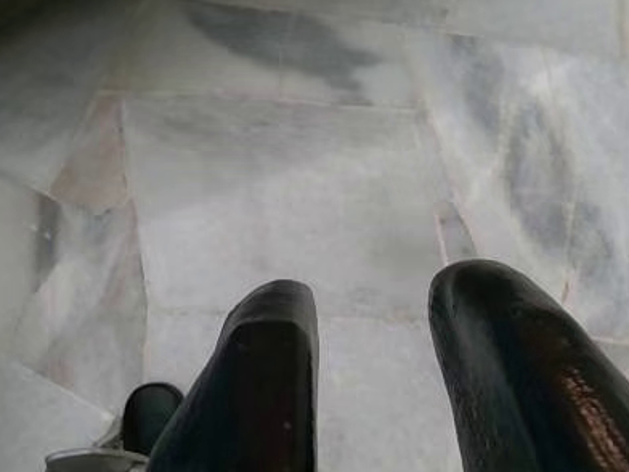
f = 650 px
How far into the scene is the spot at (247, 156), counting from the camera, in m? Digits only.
0.713
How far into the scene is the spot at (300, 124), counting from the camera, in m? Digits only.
0.730
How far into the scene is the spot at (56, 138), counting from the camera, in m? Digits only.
0.697
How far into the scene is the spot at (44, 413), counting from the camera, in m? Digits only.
0.631
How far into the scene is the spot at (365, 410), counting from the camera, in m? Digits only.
0.670
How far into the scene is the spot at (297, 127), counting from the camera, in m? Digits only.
0.729
